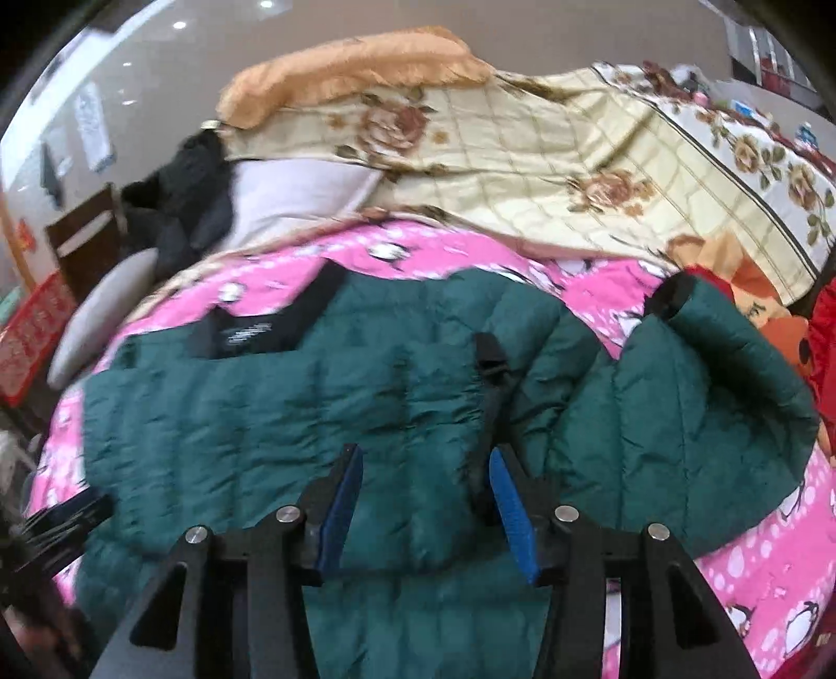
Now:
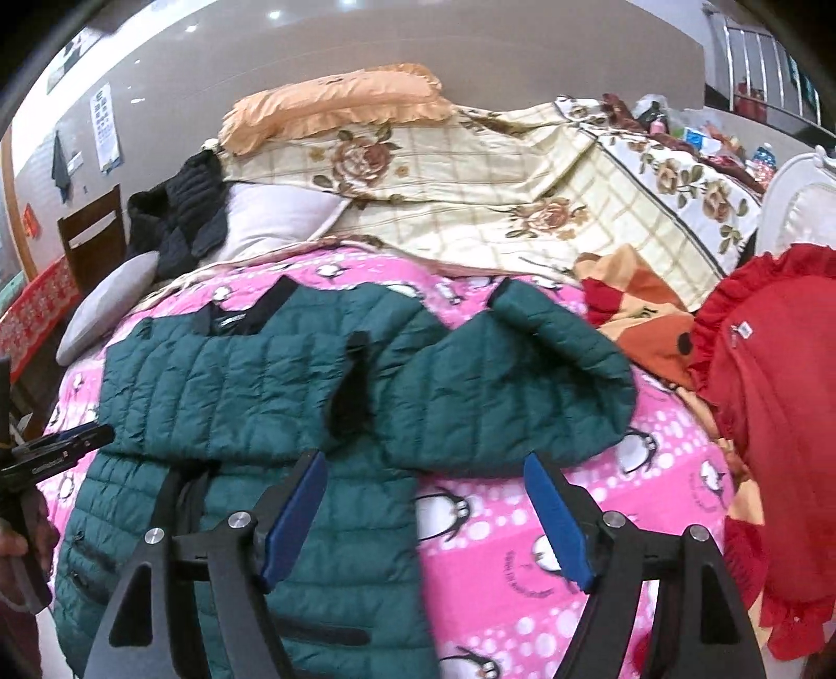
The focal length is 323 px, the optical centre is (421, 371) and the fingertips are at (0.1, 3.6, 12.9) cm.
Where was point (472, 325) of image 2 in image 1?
[652, 344]
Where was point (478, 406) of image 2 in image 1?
[686, 474]
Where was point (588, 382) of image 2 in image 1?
[757, 412]
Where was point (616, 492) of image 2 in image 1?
[779, 542]
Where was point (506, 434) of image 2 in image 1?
[712, 508]
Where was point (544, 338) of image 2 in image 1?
[741, 366]
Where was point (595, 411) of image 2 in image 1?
[774, 453]
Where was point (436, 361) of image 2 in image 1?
[625, 407]
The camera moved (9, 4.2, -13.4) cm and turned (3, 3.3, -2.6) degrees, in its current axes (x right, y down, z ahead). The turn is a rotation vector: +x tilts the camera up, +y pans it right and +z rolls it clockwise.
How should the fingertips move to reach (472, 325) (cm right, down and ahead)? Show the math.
Match in image 1: (652, 344)
Lens distortion: too large to triangulate
Estimated depth ~ 31.1 cm
Right of the camera = (x - centre x) * depth / focal length = (472 - 421) * 31.1 / 323 = 4.9 cm
Down from the camera = (y - centre y) * depth / focal length = (325 - 371) * 31.1 / 323 = -4.4 cm
Offset = (right, down, depth) - fingertips = (4.9, -4.4, 31.1) - (0.1, 3.6, 12.9) = (4.8, -8.0, 18.2) cm
Would closing now pinch that exact spot? no
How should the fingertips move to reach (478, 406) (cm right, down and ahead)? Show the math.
Match in image 1: (686, 474)
Lens distortion: too large to triangulate
Estimated depth ~ 26.8 cm
Right of the camera = (x - centre x) * depth / focal length = (478 - 421) * 26.8 / 323 = 4.7 cm
Down from the camera = (y - centre y) * depth / focal length = (406 - 371) * 26.8 / 323 = 2.9 cm
Offset = (right, down, depth) - fingertips = (4.7, 2.9, 26.8) - (0.1, 3.6, 12.9) = (4.6, -0.7, 13.9) cm
Would closing now pinch that exact spot? no
